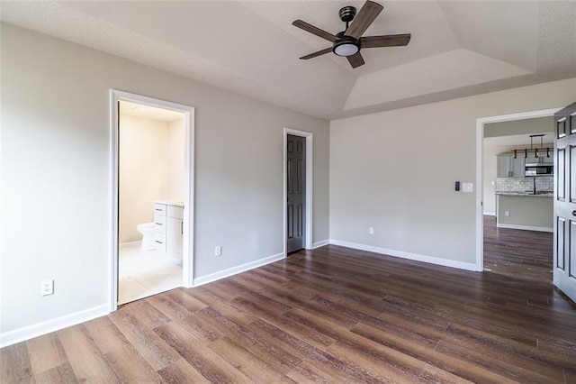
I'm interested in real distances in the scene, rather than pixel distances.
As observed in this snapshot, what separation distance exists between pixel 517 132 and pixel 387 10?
508 cm

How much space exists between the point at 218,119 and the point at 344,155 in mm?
2722

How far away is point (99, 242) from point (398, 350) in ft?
9.34

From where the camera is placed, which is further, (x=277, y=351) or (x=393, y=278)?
(x=393, y=278)

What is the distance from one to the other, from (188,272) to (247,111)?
2350 millimetres

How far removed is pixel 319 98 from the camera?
4137mm

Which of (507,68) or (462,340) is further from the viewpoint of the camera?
(507,68)

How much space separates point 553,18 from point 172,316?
422 cm

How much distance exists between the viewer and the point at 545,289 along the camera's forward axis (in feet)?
10.7

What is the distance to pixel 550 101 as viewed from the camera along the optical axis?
3367 millimetres

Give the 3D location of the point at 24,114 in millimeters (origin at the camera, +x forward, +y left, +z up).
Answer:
(2188, 2150, 628)

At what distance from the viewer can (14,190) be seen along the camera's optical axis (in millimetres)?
2158

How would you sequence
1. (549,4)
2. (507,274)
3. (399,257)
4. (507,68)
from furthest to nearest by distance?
(399,257) → (507,274) → (507,68) → (549,4)

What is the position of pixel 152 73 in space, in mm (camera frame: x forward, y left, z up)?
(2918, 1476, 1289)

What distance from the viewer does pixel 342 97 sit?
14.3ft

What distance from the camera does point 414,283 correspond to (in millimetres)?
3482

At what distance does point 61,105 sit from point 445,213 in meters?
4.94

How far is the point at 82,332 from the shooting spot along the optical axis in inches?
91.9

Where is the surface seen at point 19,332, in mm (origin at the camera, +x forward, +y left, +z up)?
(2182, 2188, -1140)

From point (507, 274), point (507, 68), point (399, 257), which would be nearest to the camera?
point (507, 68)

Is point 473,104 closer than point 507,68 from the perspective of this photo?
No

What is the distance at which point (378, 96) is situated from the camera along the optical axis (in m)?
4.17

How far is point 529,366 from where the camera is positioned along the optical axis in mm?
1895
